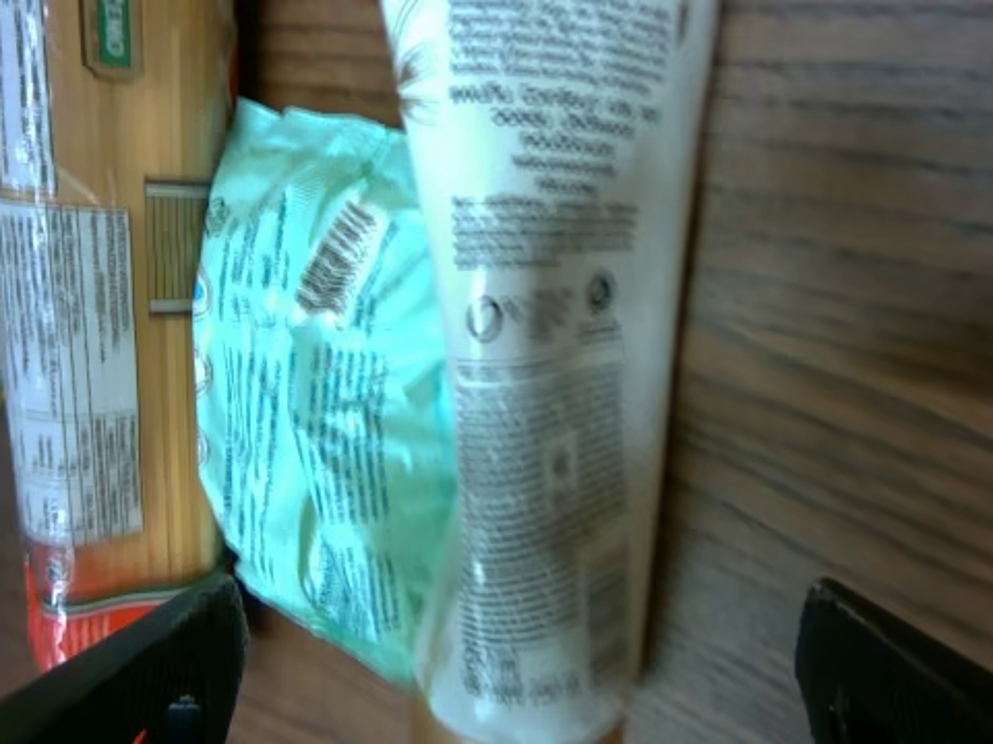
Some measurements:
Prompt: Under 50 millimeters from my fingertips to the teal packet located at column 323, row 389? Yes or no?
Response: No

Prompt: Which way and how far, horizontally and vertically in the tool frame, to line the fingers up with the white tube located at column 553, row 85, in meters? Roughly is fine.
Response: right by 0.01, then up by 0.07

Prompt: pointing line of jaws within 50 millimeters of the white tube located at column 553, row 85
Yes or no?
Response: No

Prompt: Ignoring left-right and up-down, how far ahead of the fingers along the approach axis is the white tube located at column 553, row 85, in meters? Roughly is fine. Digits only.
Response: 0.04

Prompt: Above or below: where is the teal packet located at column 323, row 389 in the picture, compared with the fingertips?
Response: Above

